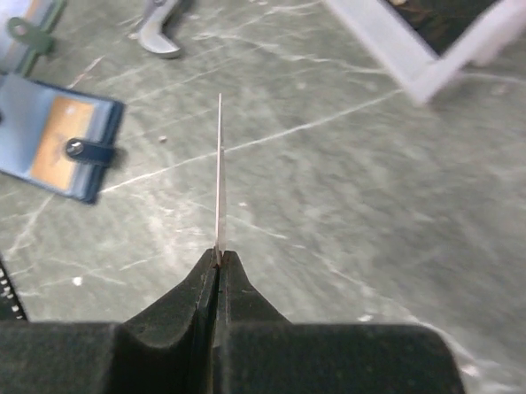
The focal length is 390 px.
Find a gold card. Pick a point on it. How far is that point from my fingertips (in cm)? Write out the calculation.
Where the fingertips would meet: pixel (220, 259), depth ≈ 14.9 cm
Gold card: pixel (70, 114), depth ≈ 37.4 cm
Ahead = object depth − fingertip depth = 37.4 − 14.9 = 22.5 cm
Right of the fingertips ≈ -15.5 cm
Down from the fingertips ≈ -11.2 cm
Distance = √(ahead² + right² + down²) = √(22.5² + (-15.5)² + (-11.2)²) = 29.5 cm
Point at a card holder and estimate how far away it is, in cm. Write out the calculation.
Pixel: (50, 143)
Edges: (29, 181), (64, 88)
Size in pixels = √((64 − 29)² + (181 − 88)²) = 99 px
Actual size ≈ 10.0 cm
Distance from the camera = focal length × actual size ÷ size in pixels = 390 × 10.0 ÷ 99 = 39.4 cm
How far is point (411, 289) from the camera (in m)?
0.275
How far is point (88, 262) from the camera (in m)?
0.370
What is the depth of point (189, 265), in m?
0.334
